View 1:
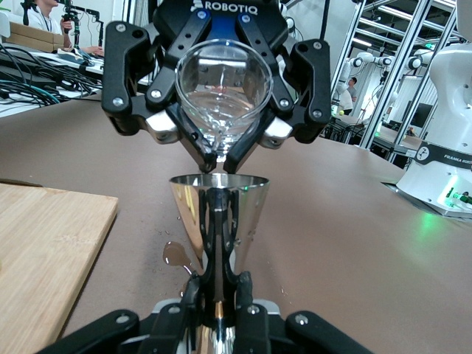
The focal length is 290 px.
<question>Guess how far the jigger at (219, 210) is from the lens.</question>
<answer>It's roughly 11.9 centimeters from the lens.</answer>
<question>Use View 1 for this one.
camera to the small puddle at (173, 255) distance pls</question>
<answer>Roughly 30.0 centimeters from the viewpoint.</answer>
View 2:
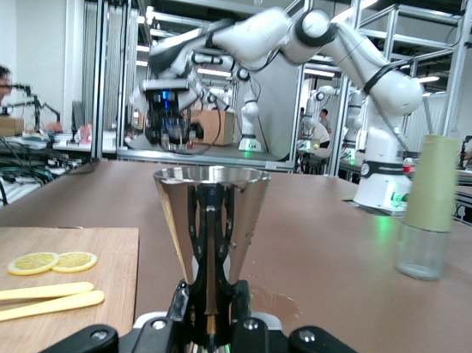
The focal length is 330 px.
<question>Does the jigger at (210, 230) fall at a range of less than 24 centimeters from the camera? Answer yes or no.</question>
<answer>yes</answer>
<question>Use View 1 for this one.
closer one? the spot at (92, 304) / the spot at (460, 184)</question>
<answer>The spot at (92, 304) is closer.</answer>
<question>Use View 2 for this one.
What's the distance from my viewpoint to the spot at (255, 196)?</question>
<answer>12.5 centimeters, roughly.</answer>
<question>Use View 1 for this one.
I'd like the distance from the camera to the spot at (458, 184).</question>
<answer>69.3 centimeters.</answer>
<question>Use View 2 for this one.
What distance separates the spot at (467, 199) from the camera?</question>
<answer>Somewhere near 159.9 centimeters.</answer>
